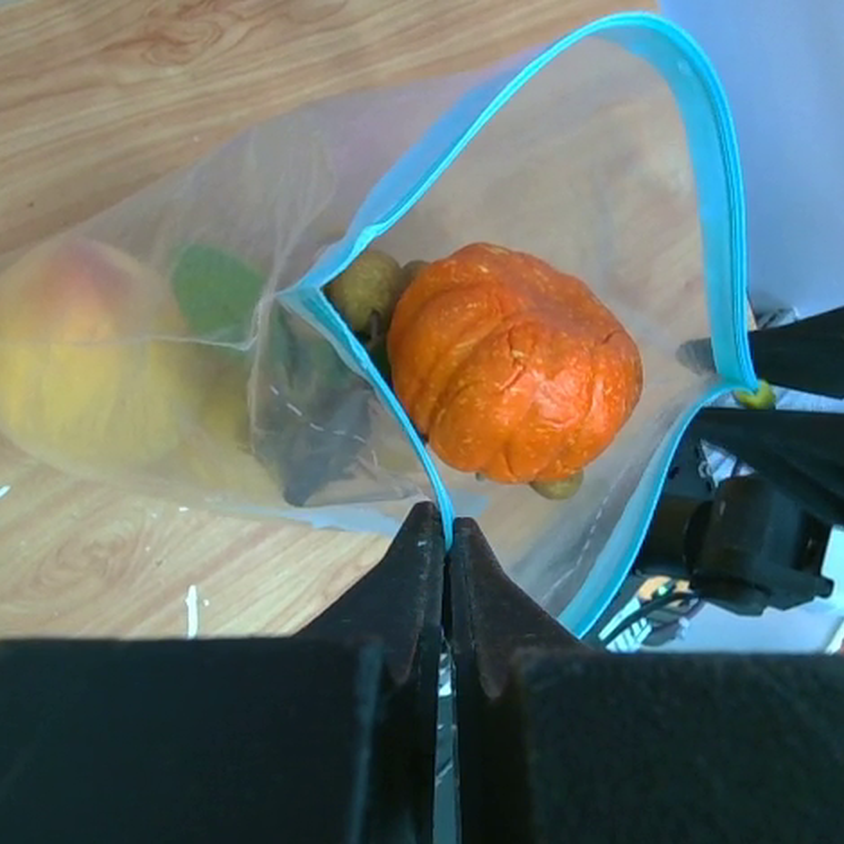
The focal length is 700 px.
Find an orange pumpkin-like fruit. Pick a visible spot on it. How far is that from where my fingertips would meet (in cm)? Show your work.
Where the fingertips would meet: at (445, 524), depth ≈ 14.9 cm
Orange pumpkin-like fruit: at (516, 372), depth ≈ 18.5 cm
Ahead = object depth − fingertip depth = 18.5 − 14.9 = 3.6 cm
Right of the fingertips ≈ 1.8 cm
Down from the fingertips ≈ -3.5 cm
Total distance = √(ahead² + right² + down²) = √(3.6² + 1.8² + (-3.5)²) = 5.3 cm
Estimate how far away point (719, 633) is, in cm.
63.3
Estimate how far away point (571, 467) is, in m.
0.20
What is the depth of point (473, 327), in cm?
18.9
